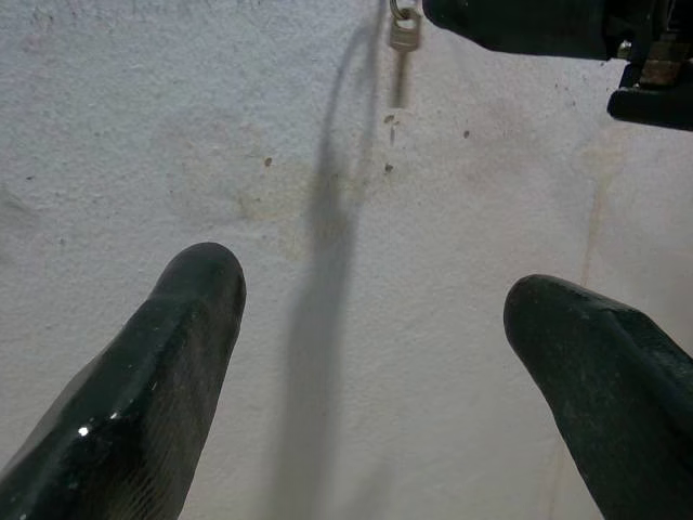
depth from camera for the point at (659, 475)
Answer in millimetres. 61 mm
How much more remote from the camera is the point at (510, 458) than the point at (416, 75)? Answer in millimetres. 194 mm
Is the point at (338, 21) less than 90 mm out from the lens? no
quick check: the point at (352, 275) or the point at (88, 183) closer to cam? the point at (88, 183)
